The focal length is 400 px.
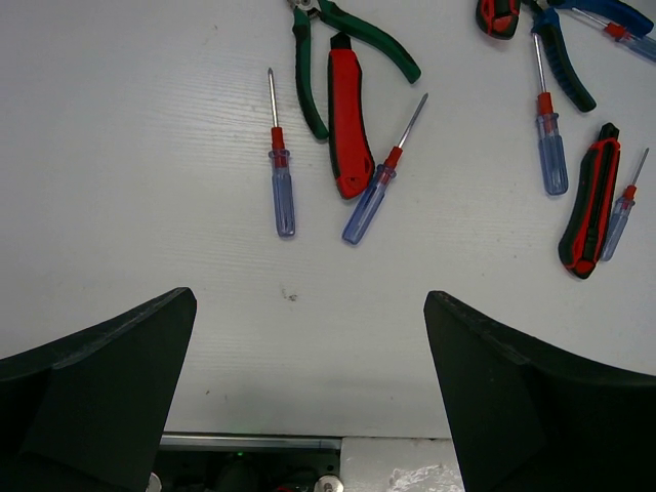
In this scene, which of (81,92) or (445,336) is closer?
(445,336)

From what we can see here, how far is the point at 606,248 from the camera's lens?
1.342 ft

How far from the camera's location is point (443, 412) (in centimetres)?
40.5

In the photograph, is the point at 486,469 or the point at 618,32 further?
the point at 618,32

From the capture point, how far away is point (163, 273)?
0.374 m

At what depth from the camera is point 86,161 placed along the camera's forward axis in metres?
0.365

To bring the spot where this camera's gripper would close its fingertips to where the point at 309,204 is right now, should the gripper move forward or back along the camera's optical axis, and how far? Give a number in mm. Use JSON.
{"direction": "forward", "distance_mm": 236}

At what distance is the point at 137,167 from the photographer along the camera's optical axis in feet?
1.211

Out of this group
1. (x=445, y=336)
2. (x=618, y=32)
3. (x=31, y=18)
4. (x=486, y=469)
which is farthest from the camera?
(x=618, y=32)

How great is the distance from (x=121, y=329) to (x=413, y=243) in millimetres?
329

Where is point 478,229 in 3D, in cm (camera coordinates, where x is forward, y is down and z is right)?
(40.3, -2.3, 15.6)

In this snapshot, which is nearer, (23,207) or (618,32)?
(23,207)

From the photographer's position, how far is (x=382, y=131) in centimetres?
39.1

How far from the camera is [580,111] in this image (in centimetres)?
40.7

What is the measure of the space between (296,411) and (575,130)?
1.322 feet

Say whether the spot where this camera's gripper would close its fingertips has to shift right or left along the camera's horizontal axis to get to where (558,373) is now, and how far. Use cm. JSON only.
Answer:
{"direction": "right", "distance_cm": 4.7}

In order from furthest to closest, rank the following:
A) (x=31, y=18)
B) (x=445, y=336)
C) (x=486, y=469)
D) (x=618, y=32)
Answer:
(x=618, y=32) → (x=31, y=18) → (x=445, y=336) → (x=486, y=469)

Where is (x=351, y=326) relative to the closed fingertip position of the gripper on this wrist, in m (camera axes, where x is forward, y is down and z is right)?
(0.244, 0.056, 0.033)

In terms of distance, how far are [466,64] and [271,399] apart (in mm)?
384

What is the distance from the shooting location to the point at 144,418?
11.0cm

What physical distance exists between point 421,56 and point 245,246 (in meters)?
0.254

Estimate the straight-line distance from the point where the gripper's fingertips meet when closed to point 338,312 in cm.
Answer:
24.7

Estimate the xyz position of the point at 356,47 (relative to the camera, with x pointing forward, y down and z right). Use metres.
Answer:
(0.385, -0.198, 0.032)

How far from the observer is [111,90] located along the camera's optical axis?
1.196ft

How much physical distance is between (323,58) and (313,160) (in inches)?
3.86

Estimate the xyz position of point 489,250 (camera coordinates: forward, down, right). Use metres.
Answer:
(0.405, -0.002, 0.168)

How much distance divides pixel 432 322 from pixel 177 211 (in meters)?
0.297
